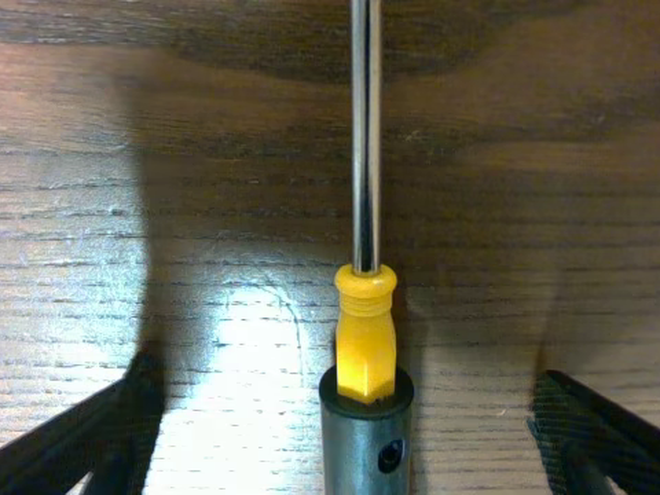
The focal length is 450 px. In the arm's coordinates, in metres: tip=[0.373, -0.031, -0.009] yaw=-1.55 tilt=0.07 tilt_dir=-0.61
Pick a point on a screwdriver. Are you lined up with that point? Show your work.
Screwdriver: pixel (366, 387)
Going straight down, the gripper lands at: (341, 409)
Gap right in the image ~ 0.004 m
Gap up in the image ~ 0.014 m
Image right, in the arm's axes = (cos(yaw), sin(yaw)) = (cos(-1.55), sin(-1.55)) = (0.021, -1.000)
Image up, in the arm's axes = (-sin(yaw), cos(yaw)) = (1.000, 0.021)
Move = gap right * image right + gap up * image up = 0.004 * (0.021, -1.000) + 0.014 * (1.000, 0.021) = (0.014, -0.004) m
New position = tip + move = (0.373, -0.031) + (0.014, -0.004) = (0.387, -0.035) m
Distance to move = sqrt(0.014**2 + (-0.004)**2) = 0.015 m
Lined up (within 0.02 m)? 0.015 < 0.02, so yes
